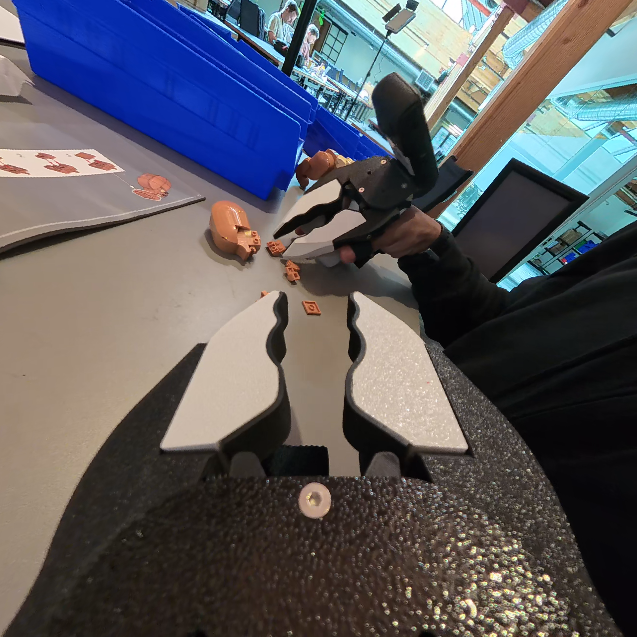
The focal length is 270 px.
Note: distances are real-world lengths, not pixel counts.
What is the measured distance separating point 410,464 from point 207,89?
373mm

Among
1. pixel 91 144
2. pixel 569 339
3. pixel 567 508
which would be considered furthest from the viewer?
pixel 91 144

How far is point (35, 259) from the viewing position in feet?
0.524

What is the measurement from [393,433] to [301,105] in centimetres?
54.3

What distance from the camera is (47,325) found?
0.142 metres

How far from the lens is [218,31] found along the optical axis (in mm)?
652

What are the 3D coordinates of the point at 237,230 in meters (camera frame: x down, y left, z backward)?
(-0.080, 0.074, -0.244)

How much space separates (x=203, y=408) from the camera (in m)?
0.070

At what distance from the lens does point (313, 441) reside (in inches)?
6.90

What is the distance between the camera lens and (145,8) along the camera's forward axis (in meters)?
0.377

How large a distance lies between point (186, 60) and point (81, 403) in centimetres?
32.4

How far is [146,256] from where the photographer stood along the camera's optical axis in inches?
8.00

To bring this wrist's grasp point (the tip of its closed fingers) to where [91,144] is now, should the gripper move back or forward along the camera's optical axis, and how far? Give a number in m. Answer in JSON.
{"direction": "forward", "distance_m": 0.110}

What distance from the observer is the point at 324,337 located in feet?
0.808

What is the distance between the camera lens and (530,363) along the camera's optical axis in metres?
0.237

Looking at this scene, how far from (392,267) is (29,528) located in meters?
0.446

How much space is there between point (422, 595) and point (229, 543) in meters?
0.030

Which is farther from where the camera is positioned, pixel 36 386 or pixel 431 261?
pixel 431 261

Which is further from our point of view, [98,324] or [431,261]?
[431,261]

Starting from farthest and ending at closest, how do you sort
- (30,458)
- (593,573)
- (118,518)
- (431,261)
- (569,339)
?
(431,261)
(569,339)
(593,573)
(30,458)
(118,518)

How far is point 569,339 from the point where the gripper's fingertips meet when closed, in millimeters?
231

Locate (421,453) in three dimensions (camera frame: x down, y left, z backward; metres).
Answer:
(0.031, -0.023, -0.061)

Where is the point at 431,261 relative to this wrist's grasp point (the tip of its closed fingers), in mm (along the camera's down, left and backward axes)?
(-62, -144, -196)

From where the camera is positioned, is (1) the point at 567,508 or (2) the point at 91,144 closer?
(1) the point at 567,508

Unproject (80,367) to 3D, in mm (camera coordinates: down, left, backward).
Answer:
(25, 122, -137)

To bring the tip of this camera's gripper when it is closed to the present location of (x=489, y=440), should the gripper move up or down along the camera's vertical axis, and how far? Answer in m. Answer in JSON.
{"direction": "down", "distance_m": 0.040}

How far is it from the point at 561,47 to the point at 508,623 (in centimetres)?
193.7
